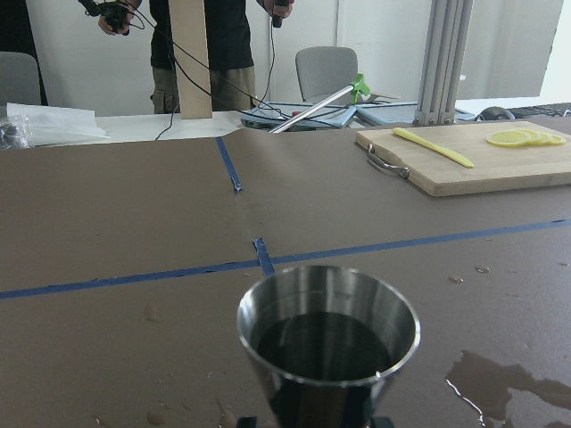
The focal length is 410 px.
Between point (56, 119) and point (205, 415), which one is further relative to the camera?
point (56, 119)

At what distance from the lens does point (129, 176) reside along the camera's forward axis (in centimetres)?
53.3

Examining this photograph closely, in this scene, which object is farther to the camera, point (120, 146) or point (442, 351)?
point (120, 146)

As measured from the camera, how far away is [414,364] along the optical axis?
249 millimetres

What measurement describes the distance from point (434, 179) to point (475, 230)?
0.303 ft

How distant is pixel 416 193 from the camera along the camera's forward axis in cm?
48.0

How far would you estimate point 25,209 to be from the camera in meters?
0.442

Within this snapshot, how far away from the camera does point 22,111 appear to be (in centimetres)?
95.7

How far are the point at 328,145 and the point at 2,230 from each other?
44.6 centimetres

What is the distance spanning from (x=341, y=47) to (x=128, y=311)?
88.54 inches

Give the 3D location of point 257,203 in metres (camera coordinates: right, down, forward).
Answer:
(-0.031, -0.014, 0.457)

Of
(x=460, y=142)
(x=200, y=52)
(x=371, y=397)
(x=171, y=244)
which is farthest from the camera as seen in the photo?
(x=200, y=52)

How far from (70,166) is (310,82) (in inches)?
70.96

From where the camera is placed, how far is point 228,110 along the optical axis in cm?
149.1

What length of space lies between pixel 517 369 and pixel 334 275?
0.149 m

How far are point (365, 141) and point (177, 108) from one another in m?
0.880

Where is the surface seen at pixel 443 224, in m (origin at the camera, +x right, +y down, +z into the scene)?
(0.157, 0.008, 0.413)

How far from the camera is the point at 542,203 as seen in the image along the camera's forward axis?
0.457 meters

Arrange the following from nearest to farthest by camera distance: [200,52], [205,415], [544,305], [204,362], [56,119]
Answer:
1. [205,415]
2. [204,362]
3. [544,305]
4. [56,119]
5. [200,52]

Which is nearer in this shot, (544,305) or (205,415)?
(205,415)

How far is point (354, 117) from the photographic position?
1.218 meters

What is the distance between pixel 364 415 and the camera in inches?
5.79

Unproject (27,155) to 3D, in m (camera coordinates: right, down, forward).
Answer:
(-0.380, -0.089, 0.608)
